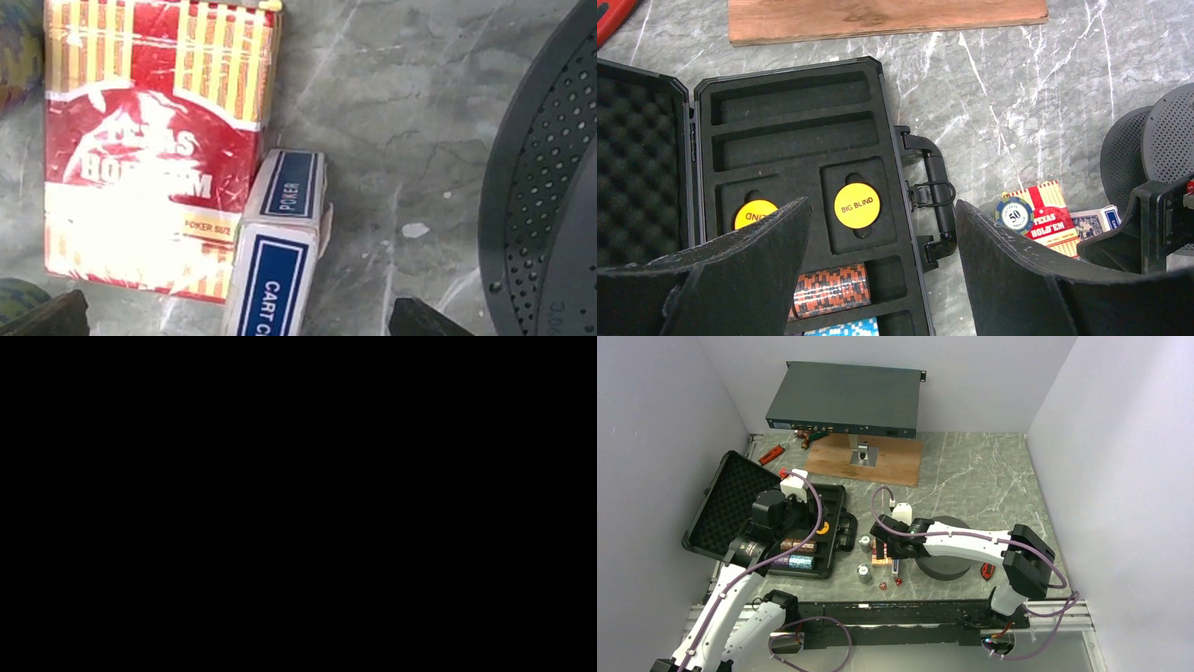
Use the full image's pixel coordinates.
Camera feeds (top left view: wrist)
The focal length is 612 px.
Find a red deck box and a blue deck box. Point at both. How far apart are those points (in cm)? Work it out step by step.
Red deck box: pixel (152, 165), depth ≈ 18.2 cm
Blue deck box: pixel (265, 334), depth ≈ 14.5 cm
Difference across the image ≈ 5.5 cm
Depth difference = 18.2 − 14.5 = 3.7 cm
Distance = √(difference across the image² + depth difference²) = √(5.5² + 3.7²) = 6.6 cm
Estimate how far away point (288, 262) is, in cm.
13.8
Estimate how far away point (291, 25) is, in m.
0.183
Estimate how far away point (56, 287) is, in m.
0.227
